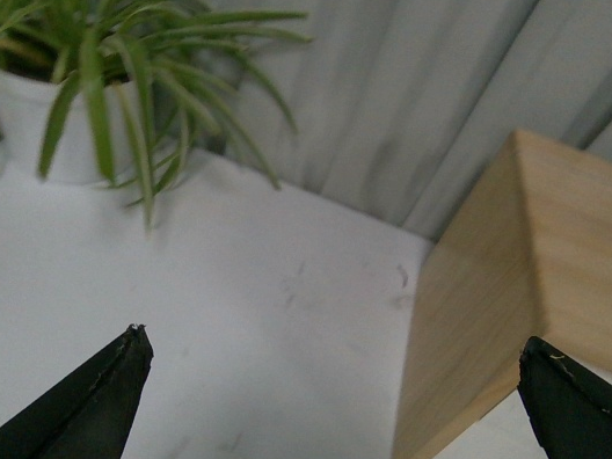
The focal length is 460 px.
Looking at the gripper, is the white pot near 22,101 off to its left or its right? The white pot near 22,101? left.
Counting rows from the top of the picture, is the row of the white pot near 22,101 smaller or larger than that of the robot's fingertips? The row number is smaller for the white pot near 22,101.
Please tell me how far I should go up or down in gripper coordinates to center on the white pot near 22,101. Go 38 millimetres down.
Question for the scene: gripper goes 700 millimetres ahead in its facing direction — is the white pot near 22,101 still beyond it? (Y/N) N
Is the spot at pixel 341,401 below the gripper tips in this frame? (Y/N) Y.
